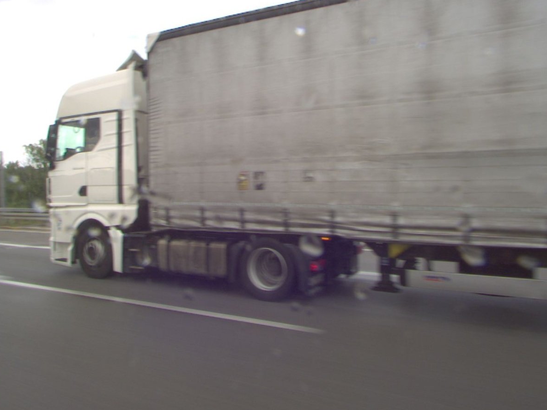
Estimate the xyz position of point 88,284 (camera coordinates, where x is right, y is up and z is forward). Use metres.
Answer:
(-3.17, -1.32, 7.57)

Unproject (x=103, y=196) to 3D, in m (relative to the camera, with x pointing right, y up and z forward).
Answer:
(-3.06, 0.15, 7.96)

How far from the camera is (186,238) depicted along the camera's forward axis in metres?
7.07

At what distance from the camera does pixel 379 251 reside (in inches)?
232

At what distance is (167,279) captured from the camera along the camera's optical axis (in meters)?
7.58

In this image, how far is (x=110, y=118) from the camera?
7.90 meters

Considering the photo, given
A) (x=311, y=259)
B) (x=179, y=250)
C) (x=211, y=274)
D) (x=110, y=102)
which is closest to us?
(x=311, y=259)

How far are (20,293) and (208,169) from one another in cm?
348

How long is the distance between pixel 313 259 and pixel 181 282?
278 centimetres

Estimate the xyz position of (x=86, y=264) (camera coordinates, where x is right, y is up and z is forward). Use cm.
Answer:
(-349, -106, 823)

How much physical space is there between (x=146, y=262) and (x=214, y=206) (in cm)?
175

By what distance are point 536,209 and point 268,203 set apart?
312 cm

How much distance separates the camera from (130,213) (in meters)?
7.64

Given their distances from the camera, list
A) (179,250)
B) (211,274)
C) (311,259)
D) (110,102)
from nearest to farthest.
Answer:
(311,259)
(211,274)
(179,250)
(110,102)

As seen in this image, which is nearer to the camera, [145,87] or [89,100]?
[145,87]

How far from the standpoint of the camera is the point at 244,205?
650cm

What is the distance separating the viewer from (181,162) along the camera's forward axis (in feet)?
25.6

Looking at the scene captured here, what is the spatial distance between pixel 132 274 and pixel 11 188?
48.7 meters

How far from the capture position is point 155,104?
7.39 meters

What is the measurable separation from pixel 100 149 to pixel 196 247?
2.65 metres

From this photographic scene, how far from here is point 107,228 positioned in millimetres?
7915

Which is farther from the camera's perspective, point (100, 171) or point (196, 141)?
point (100, 171)
